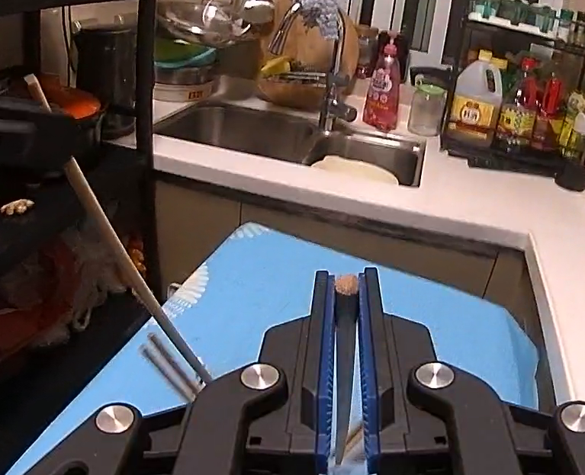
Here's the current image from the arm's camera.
The distance between the lens and the spot at (33, 303) is 825 mm.
The distance between the lens and the spot at (390, 394) is 81 mm.
The distance between the lens and the spot at (244, 274) is 738 mm.
The distance between the lens and the spot at (151, 278) is 1137 mm.
The distance between the lens and the spot at (509, 162) is 1119 mm.
The distance between the lens and the spot at (49, 37) is 948 mm.
